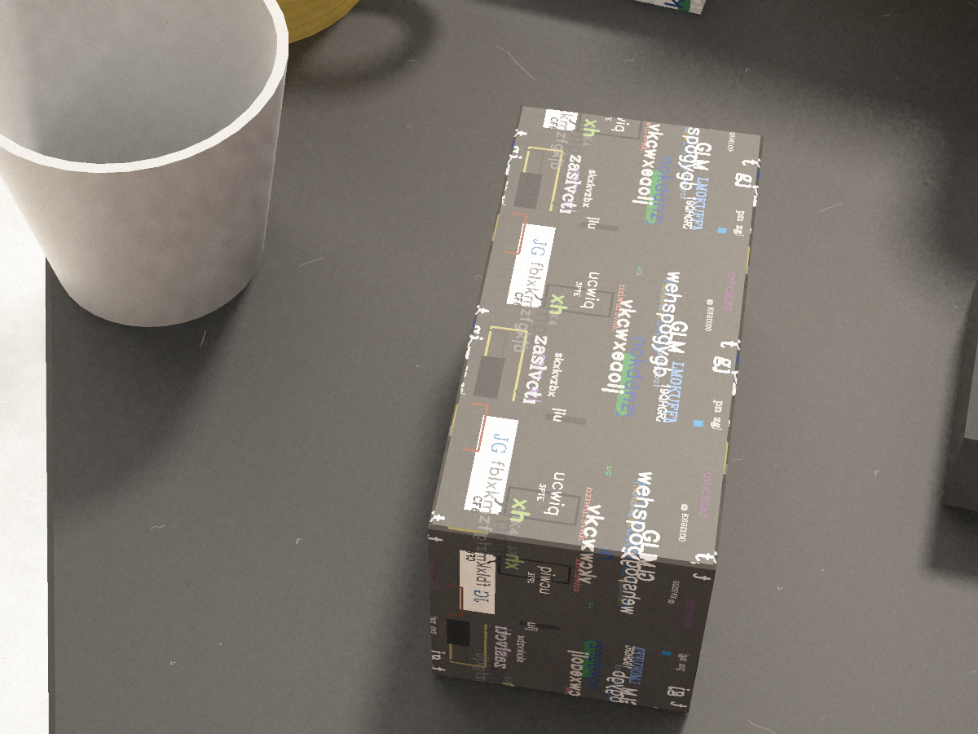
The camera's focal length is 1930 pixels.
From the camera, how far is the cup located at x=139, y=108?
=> 21.8 in.
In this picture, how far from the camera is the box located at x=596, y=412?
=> 17.2 in.
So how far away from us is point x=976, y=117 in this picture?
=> 23.1 in.
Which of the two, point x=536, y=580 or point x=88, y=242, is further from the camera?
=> Point x=88, y=242.
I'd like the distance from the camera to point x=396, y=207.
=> 22.2 in.
